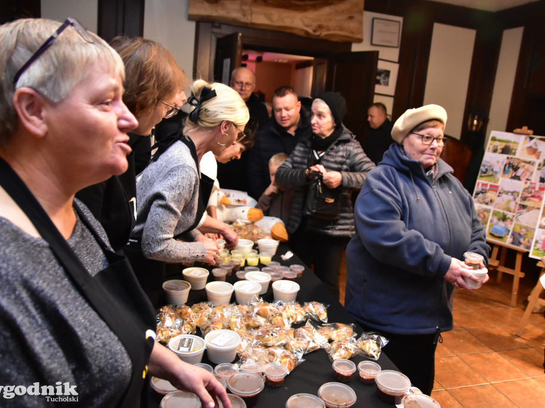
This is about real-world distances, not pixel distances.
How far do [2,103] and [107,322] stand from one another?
1.32 ft

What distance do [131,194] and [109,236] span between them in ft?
0.91

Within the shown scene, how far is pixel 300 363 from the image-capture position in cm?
137

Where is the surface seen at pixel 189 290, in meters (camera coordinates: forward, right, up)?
(1.76, -0.36, -0.37)

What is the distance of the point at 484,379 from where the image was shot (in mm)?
2903

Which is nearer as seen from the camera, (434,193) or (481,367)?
(434,193)

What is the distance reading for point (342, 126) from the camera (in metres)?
2.96

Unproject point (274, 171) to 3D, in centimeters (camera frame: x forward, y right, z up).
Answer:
(324, 1, 26)

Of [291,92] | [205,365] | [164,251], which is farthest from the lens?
[291,92]

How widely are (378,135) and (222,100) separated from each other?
12.8 feet

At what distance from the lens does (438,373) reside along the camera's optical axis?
2.95 m

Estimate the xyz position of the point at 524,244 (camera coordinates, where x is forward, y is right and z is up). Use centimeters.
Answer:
(418, 264, -42)

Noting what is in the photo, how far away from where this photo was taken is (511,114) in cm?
567

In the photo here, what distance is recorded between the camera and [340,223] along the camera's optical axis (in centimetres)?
291

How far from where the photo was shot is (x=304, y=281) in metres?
2.10

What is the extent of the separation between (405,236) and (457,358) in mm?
2001

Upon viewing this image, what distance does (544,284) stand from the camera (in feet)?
4.21

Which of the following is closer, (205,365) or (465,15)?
(205,365)

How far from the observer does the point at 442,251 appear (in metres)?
1.77

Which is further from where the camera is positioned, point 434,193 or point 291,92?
point 291,92

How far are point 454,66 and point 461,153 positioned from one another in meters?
1.52

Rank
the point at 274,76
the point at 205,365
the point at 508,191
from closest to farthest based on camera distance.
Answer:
the point at 205,365 < the point at 508,191 < the point at 274,76

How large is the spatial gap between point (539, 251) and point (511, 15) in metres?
3.84
